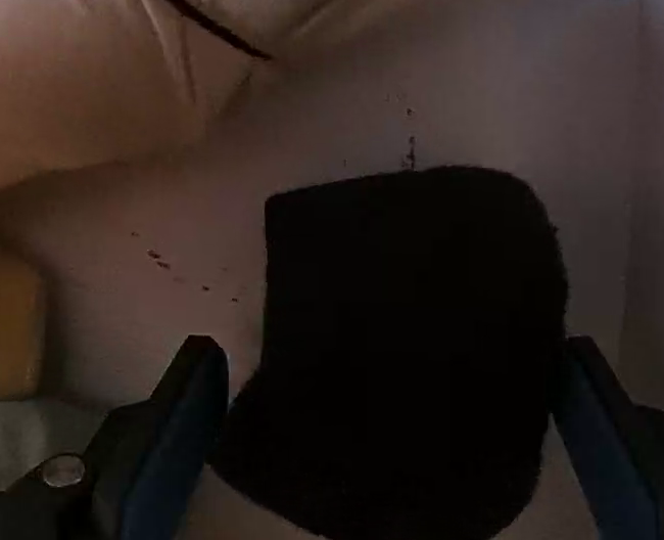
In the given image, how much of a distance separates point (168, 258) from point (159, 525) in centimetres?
8.0

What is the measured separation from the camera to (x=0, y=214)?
14.9 centimetres

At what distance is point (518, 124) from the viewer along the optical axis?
5.34 inches

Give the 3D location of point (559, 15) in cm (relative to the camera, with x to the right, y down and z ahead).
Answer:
(5.1, -5.7, 12.8)

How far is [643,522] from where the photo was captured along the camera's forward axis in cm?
7.0

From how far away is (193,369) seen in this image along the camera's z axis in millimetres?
102

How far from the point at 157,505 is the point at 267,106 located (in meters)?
0.092

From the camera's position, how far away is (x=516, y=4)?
0.128 metres

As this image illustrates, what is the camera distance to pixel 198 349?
108 mm

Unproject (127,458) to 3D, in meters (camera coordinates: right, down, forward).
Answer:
(-0.028, 0.026, 0.080)

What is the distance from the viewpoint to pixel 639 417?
85 millimetres

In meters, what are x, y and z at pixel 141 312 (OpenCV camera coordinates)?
(-0.047, 0.011, 0.152)

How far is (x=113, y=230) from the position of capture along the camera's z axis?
0.147m

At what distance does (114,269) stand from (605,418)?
115 mm

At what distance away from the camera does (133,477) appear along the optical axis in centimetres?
7.7

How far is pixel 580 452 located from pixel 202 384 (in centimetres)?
6.3
